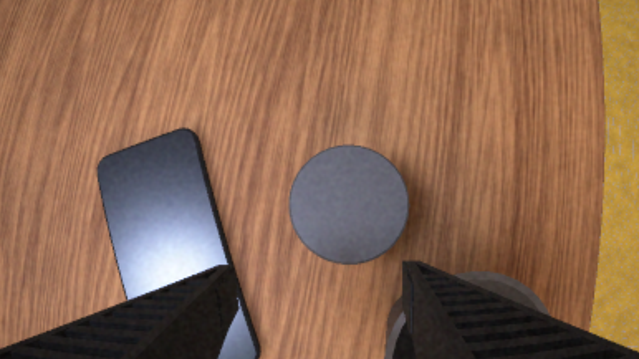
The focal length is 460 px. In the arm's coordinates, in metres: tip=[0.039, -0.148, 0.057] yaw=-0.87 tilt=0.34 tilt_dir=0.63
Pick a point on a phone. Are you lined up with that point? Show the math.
Phone: at (171, 227)
Where the gripper would land: (326, 272)
Error right in the picture ≈ -0.087 m
Error up in the picture ≈ 0.027 m
Picture right, in the arm's axes = (cos(yaw), sin(yaw)) = (cos(-0.87), sin(-0.87)) = (0.645, -0.764)
Picture up, in the arm's axes = (-sin(yaw), cos(yaw)) = (0.764, 0.645)
Move = error right × picture right + error up × picture up = -0.087 × (0.645, -0.764) + 0.027 × (0.764, 0.645) = (-0.035, 0.084) m
Goal = tip + move = (0.039, -0.148) + (-0.035, 0.084) = (0.004, -0.064) m
Distance to move = √((-0.035)² + 0.084²) = 0.091 m
Lined up (within 0.02 m)? 0.091 ≥ 0.02, so no
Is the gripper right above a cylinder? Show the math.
Cylinder: at (348, 204)
Where the gripper would land: (326, 272)
Error right in the picture ≈ 0.012 m
Error up in the picture ≈ 0.033 m
Picture right, in the arm's axes = (cos(yaw), sin(yaw)) = (cos(-0.87), sin(-0.87)) = (0.645, -0.764)
Picture up, in the arm's axes = (-sin(yaw), cos(yaw)) = (0.764, 0.645)
Move = error right × picture right + error up × picture up = 0.012 × (0.645, -0.764) + 0.033 × (0.764, 0.645) = (0.033, 0.012) m
Goal = tip + move = (0.039, -0.148) + (0.033, 0.012) = (0.072, -0.136) m
Distance to move = √(0.033² + 0.012²) = 0.035 m
Lined up (within 0.02 m)? 0.035 ≥ 0.02, so no
